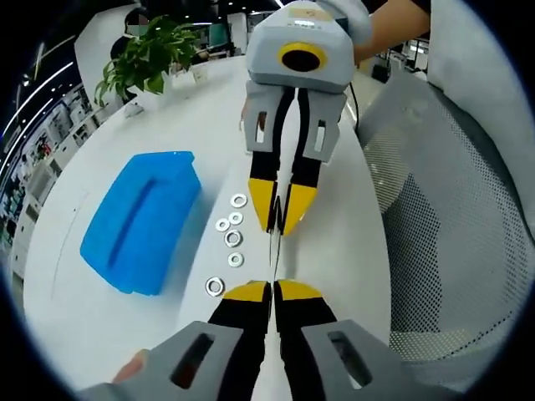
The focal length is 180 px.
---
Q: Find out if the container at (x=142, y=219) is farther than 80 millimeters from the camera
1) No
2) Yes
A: 2
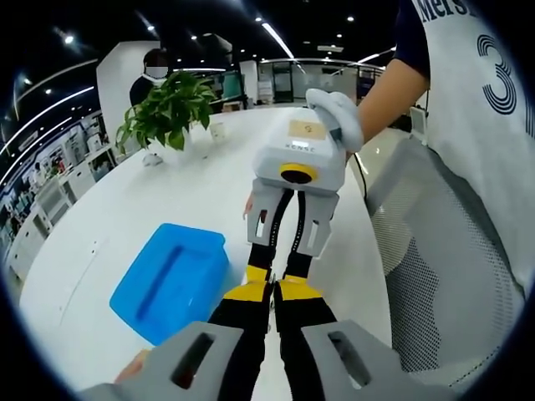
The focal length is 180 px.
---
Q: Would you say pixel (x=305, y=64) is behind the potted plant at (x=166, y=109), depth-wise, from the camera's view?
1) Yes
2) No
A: 1
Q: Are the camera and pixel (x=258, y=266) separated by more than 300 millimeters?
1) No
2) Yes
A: 1
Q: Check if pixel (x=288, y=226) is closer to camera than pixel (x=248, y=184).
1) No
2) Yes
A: 2
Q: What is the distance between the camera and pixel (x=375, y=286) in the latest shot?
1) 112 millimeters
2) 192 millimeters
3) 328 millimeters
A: 2
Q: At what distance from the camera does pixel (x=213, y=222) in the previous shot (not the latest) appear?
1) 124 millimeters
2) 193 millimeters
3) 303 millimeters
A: 2
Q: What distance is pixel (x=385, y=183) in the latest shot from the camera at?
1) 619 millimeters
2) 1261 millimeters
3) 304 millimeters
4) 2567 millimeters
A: 3
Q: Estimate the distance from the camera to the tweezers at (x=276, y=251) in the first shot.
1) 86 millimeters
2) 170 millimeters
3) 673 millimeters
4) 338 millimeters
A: 2
